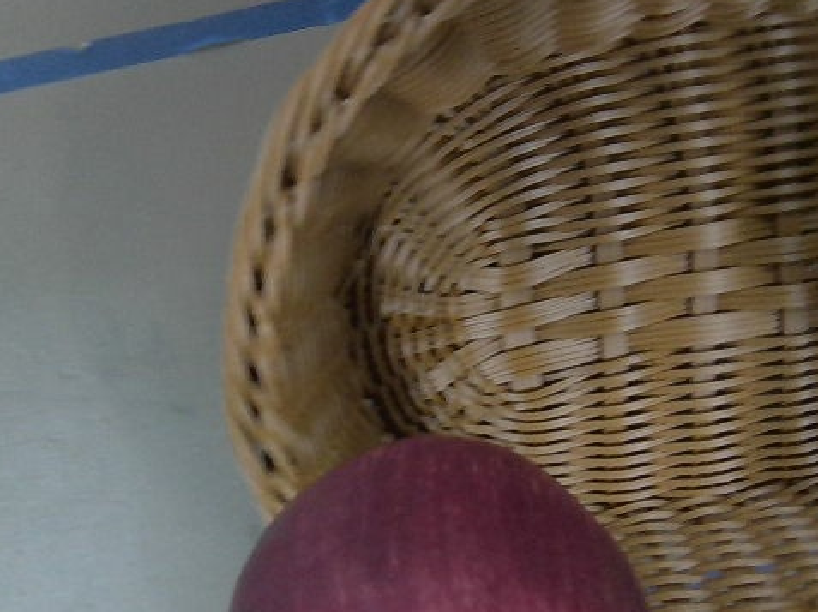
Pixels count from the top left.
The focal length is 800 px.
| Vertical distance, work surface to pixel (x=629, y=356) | 1.5 centimetres |
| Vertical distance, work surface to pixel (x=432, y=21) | 6.8 centimetres |
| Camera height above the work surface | 28.7 centimetres |
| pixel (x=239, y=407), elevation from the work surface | 6.9 centimetres |
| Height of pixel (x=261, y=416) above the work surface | 7.0 centimetres |
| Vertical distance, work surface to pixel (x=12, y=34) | 0.0 centimetres |
